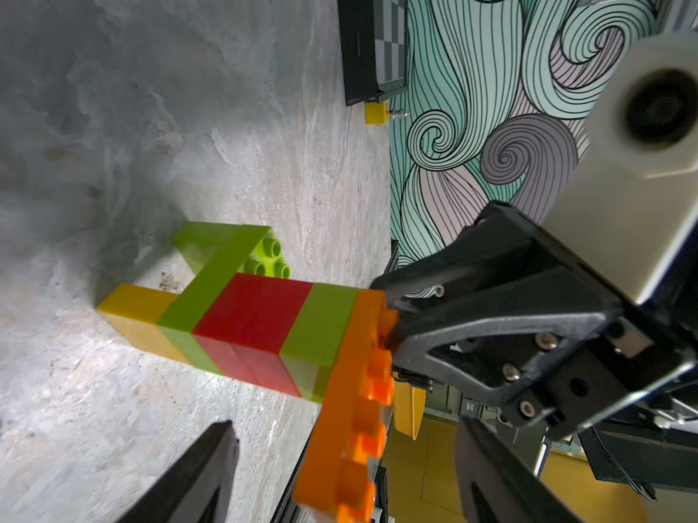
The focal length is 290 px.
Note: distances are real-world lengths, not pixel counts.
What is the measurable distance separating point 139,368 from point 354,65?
0.345m

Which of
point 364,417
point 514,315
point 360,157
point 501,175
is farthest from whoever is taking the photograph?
point 501,175

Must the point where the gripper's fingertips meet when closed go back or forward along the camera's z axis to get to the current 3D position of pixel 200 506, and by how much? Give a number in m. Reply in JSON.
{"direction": "back", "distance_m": 0.023}

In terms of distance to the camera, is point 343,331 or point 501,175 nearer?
point 343,331

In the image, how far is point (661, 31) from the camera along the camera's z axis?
1.463ft

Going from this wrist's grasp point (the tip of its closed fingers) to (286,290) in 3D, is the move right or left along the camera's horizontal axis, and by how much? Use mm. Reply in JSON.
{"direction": "left", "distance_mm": 24}

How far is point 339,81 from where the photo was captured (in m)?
0.342

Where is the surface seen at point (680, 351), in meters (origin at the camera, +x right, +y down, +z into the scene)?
(0.119, 0.030, 0.107)

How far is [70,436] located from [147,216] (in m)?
0.096

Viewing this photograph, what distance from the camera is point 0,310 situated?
10.1 centimetres

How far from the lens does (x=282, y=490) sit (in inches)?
11.89

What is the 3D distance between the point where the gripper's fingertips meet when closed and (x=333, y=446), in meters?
0.023

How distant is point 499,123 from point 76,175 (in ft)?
2.134

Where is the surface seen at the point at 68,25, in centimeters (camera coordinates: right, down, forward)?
(-10.8, -8.5, 11.2)

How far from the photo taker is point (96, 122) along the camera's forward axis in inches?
4.85

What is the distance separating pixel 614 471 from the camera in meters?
0.602

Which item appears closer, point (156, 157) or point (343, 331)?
point (343, 331)

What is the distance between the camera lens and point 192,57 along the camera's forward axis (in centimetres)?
16.3

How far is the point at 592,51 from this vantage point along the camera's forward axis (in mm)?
491

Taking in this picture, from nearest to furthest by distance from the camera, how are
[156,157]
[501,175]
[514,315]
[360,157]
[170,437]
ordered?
[514,315], [156,157], [170,437], [360,157], [501,175]

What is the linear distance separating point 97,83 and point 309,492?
0.537 feet

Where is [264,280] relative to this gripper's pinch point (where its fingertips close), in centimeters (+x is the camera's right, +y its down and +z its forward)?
(-3.4, -4.4, 2.9)

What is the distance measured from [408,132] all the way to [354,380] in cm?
63.6

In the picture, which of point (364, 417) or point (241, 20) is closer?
point (364, 417)

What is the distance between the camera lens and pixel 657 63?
99mm

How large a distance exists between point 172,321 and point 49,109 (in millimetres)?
87

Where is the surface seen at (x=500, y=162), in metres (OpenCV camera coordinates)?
(0.313, -0.191, 0.614)
